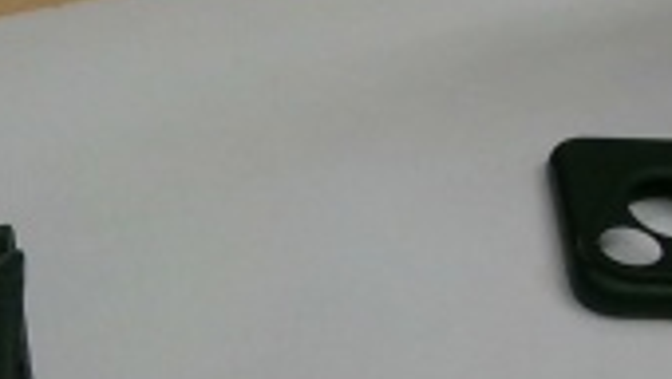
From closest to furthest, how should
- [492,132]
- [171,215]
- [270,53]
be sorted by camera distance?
[171,215] < [492,132] < [270,53]

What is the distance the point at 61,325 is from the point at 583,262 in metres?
0.145

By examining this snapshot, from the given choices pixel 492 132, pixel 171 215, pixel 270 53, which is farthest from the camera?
pixel 270 53

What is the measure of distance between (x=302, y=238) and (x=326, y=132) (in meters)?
0.058

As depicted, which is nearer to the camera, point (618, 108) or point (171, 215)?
point (171, 215)

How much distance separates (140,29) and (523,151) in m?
0.178

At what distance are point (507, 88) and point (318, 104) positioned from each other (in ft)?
0.239

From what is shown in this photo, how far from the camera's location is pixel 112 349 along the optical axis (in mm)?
229

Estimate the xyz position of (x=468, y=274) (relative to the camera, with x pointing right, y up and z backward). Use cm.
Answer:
(3.9, -2.5, -24.8)

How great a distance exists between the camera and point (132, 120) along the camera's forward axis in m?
0.319

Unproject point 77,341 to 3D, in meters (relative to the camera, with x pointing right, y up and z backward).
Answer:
(-0.069, -0.041, -0.232)

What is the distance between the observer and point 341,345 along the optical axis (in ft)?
0.747

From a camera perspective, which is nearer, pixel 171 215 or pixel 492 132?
pixel 171 215

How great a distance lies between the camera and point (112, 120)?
319 mm

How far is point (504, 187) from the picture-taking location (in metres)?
0.280

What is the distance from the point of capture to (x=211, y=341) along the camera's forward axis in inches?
9.06

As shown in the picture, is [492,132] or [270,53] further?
[270,53]

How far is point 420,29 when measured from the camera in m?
0.370

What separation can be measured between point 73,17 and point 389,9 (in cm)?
13.9

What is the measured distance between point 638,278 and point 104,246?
0.510ft

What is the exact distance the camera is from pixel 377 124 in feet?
1.023

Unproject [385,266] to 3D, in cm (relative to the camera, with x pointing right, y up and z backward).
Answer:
(1.5, -2.3, -25.2)

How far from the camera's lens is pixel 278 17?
0.382 meters
